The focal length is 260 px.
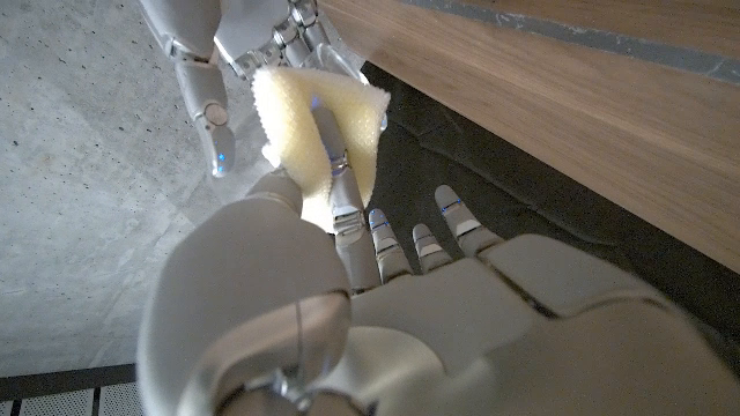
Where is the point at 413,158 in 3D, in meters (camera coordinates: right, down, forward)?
(0.116, -0.123, 0.612)

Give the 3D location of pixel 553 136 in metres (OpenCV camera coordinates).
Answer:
(0.274, -0.104, 0.373)

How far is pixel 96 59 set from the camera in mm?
559

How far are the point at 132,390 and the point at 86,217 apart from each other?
2.534ft

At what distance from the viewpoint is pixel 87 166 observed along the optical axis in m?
0.656

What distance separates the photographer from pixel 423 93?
2.085 feet

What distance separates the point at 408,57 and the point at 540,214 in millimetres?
382

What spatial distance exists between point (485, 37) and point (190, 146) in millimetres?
776

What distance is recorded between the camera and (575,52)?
0.246 metres

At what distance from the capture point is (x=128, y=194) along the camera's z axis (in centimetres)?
73.8

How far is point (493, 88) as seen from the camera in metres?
0.394

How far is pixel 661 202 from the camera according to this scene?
1.016 feet

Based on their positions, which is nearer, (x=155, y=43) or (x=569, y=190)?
(x=569, y=190)

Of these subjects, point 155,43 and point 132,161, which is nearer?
point 155,43

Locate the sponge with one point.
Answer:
(303, 127)

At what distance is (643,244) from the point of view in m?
0.350

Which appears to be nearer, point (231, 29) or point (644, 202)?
point (231, 29)

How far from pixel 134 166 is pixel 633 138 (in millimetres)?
1012
